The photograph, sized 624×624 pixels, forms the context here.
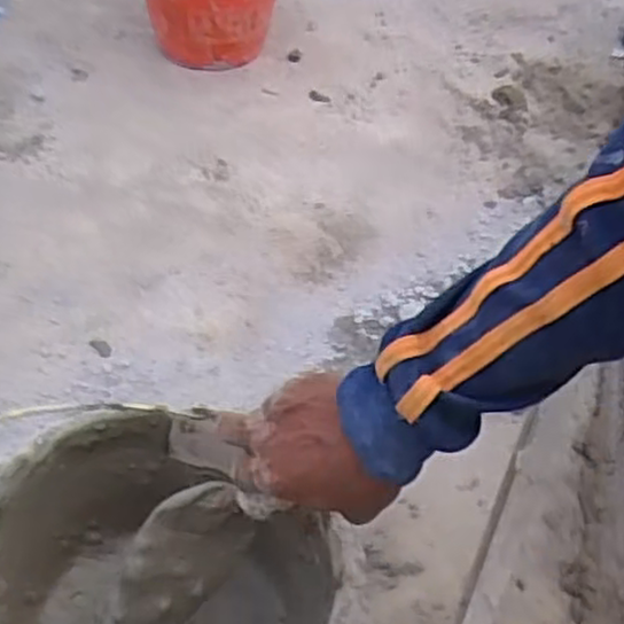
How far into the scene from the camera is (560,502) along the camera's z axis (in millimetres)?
859

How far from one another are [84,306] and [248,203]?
299 mm

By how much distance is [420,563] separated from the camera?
0.794m

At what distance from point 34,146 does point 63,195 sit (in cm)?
14.4

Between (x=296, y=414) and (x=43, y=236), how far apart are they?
73.0 cm

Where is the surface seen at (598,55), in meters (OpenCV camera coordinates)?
(0.522, -0.467, 1.603)

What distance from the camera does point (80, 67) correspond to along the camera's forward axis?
4.694ft

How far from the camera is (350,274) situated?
1.097m

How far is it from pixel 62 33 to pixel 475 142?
0.755 m

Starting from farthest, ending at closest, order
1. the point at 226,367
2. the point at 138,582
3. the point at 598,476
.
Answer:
the point at 226,367 → the point at 598,476 → the point at 138,582

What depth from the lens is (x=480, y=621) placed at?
1.808 ft

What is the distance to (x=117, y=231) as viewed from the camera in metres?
1.126

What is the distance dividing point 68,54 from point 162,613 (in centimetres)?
113.3

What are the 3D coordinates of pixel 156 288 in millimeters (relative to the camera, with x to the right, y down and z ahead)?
(-197, -29, 1055)

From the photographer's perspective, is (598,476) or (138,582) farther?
(598,476)

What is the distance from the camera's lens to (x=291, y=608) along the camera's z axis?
701mm

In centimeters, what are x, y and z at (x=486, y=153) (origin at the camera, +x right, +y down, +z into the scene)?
(26.6, -24.1, 132.0)

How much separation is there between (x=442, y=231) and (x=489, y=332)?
78.1cm

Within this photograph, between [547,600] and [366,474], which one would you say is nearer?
[366,474]

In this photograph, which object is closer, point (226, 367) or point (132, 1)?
point (226, 367)

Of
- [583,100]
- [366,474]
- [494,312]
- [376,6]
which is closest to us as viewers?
[494,312]

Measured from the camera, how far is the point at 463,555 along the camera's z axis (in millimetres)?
803

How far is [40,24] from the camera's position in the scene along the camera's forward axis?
1500 mm
